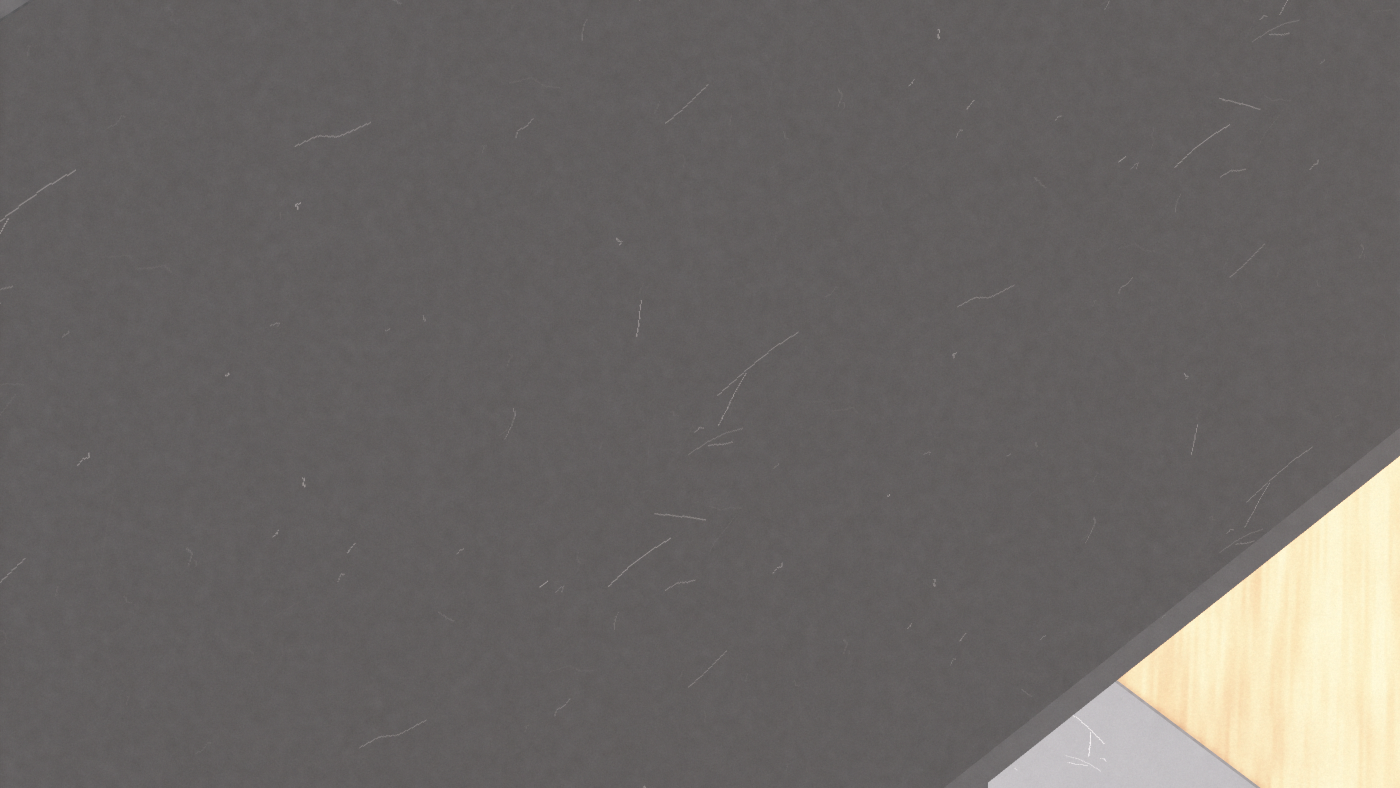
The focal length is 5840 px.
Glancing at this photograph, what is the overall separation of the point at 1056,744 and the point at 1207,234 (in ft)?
0.691

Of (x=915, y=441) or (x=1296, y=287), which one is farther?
(x=1296, y=287)

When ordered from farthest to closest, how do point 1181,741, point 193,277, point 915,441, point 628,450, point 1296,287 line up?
point 1181,741 → point 1296,287 → point 915,441 → point 628,450 → point 193,277

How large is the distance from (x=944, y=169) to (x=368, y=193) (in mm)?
163

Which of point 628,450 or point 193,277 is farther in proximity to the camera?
point 628,450

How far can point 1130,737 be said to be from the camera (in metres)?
1.346

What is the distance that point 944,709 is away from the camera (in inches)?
47.15

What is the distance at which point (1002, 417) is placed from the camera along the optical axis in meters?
1.148

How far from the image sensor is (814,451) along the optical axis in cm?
110.2

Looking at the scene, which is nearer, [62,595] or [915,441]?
[62,595]

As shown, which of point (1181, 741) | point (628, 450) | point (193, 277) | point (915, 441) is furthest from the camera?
point (1181, 741)

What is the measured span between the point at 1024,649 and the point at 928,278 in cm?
13.6

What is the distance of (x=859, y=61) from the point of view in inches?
40.86

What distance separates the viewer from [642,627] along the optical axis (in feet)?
3.579

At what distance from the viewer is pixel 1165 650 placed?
54.17 inches

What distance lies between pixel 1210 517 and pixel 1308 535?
16.6 centimetres

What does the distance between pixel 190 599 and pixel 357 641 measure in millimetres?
52

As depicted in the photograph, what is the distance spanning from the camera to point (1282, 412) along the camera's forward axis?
1.235 meters

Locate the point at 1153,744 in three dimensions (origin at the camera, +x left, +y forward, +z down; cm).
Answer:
(-10.4, 134.4, 8.1)

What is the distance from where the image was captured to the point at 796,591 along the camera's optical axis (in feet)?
3.694

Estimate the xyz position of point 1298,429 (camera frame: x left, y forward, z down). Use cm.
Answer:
(-12.8, 124.5, 0.8)

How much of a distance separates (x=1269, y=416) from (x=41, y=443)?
38.1 centimetres

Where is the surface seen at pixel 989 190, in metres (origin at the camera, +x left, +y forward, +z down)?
(-0.054, 1.096, -0.038)
